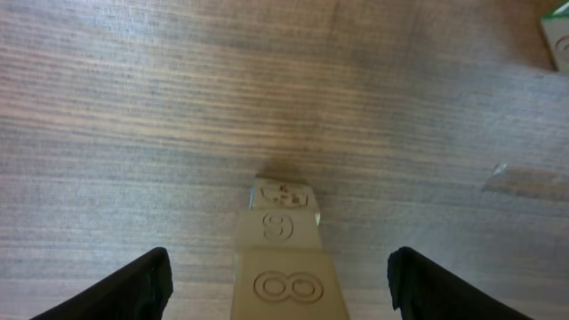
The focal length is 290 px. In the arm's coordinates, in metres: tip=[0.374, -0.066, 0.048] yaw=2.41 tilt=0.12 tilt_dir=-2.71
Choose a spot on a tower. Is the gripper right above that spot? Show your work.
Tower: pixel (276, 226)
Where the gripper would land: (282, 263)
Error right in the image ≈ -0.001 m
Error up in the image ≈ 0.004 m
Image right, in the arm's axes = (cos(yaw), sin(yaw)) = (cos(2.41), sin(2.41)) = (-0.744, 0.668)
Image up, in the arm's axes = (-sin(yaw), cos(yaw)) = (-0.668, -0.744)
Move = error right * image right + error up * image up = -0.001 * (-0.744, 0.668) + 0.004 * (-0.668, -0.744) = (-0.002, -0.004) m
Goal = tip + move = (0.374, -0.066) + (-0.002, -0.004) = (0.372, -0.070) m
Distance to move = sqrt((-0.002)^2 + (-0.004)^2) = 0.004 m
Lined up (within 0.02 m)? 0.004 < 0.02, so yes
